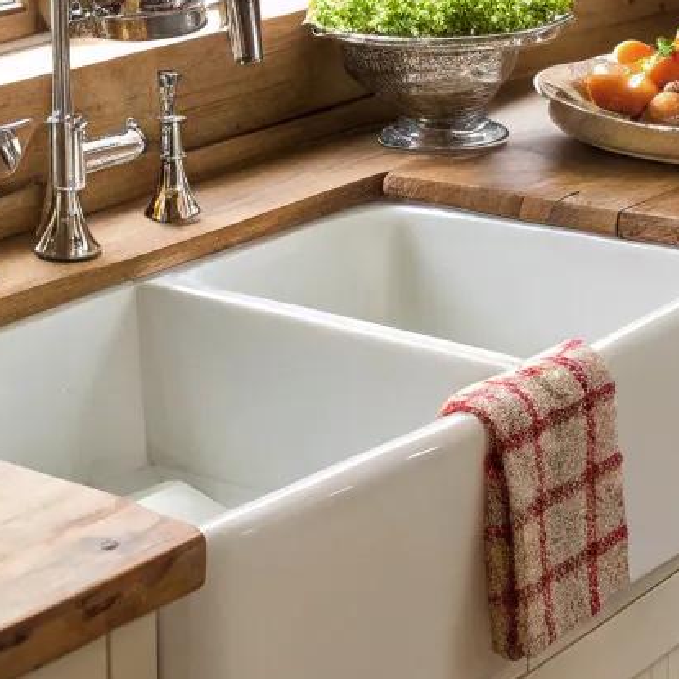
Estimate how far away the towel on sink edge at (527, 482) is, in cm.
180.6
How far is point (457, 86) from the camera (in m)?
2.56
